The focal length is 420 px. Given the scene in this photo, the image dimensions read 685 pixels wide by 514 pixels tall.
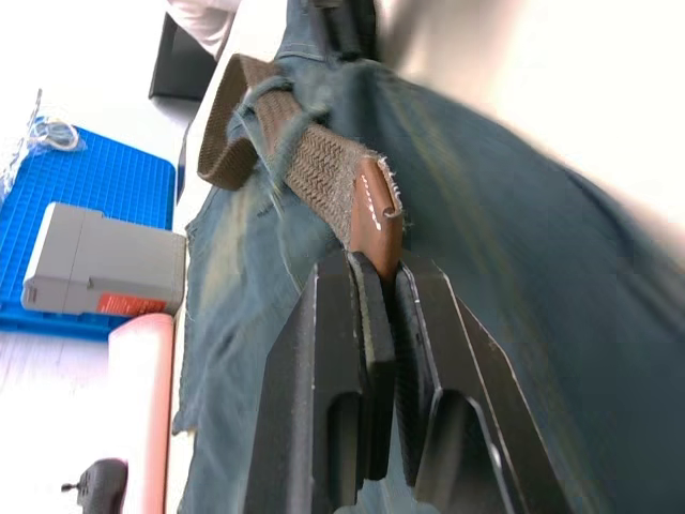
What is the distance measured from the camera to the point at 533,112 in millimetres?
169

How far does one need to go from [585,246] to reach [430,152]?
0.253ft

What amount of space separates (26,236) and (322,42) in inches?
20.60

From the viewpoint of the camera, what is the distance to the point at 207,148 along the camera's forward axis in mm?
361

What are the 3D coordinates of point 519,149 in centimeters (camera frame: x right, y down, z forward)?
(6.7, -4.1, 15.9)

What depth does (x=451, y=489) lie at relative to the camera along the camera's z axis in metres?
0.06

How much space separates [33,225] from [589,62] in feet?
2.15

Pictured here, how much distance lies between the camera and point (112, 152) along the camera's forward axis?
0.72 meters

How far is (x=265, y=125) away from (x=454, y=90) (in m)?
0.10

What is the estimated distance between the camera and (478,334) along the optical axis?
2.56 inches

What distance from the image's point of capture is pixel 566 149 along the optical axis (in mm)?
150

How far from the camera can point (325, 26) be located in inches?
9.23

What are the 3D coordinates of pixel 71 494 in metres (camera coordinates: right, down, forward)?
(-0.322, 0.282, 0.496)

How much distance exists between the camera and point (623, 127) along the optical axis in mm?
134

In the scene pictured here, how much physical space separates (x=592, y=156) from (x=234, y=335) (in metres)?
0.24

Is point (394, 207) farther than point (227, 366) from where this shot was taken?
No

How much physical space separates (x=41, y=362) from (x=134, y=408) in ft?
0.72

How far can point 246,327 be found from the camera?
29.0cm

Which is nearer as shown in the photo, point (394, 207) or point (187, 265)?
point (394, 207)

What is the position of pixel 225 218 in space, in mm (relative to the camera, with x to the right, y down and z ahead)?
(-108, -35, 390)

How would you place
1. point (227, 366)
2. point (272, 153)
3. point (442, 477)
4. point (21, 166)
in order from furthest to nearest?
point (21, 166), point (227, 366), point (272, 153), point (442, 477)

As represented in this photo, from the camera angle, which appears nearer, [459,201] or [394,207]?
[394,207]

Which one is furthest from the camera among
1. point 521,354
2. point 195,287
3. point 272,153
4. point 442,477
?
point 195,287
